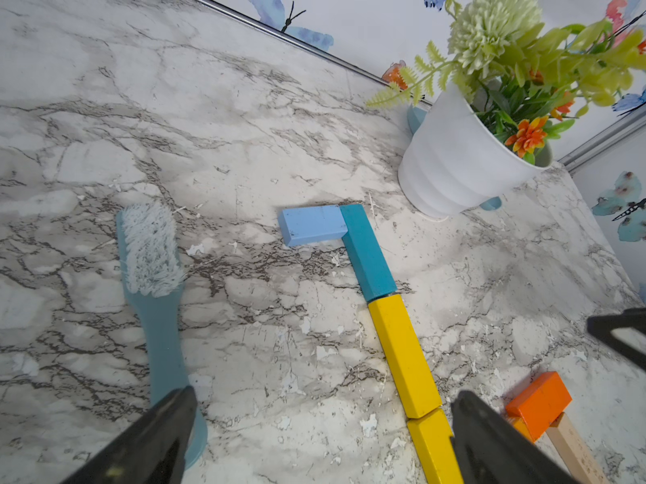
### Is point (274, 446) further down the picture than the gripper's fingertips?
Yes.

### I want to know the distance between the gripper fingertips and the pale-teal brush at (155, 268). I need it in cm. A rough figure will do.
Something like 14 centimetres.

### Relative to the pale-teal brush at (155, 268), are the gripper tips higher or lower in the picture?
In the picture, the gripper tips appear lower than the pale-teal brush at (155, 268).

